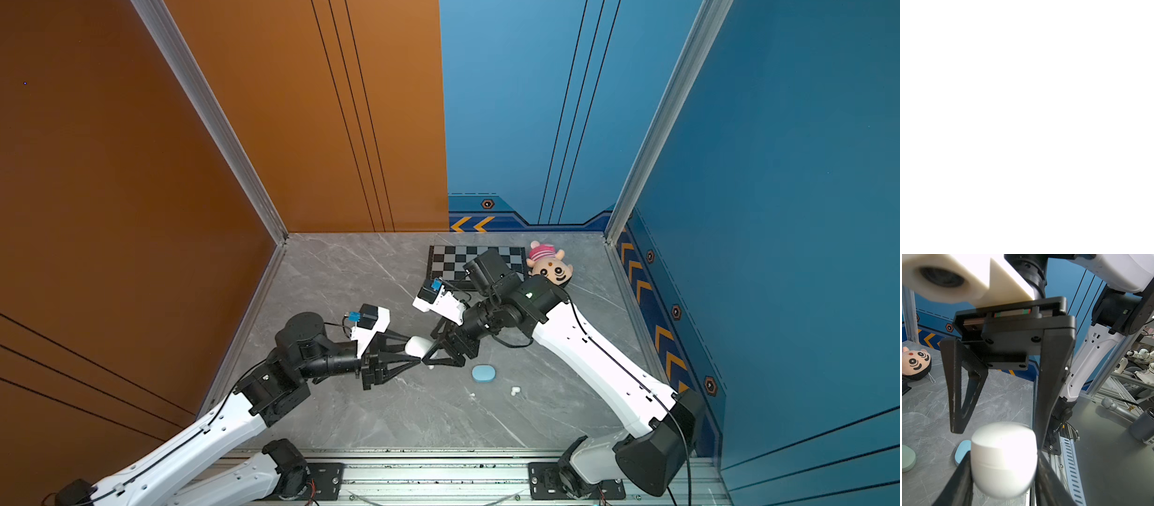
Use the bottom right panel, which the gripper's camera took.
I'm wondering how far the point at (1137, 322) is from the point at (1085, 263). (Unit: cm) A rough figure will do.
20
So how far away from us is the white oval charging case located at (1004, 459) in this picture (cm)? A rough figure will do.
7
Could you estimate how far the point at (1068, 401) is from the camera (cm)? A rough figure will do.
43
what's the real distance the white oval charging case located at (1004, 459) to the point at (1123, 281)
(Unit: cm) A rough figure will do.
31
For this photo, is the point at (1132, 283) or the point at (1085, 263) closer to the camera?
point at (1085, 263)
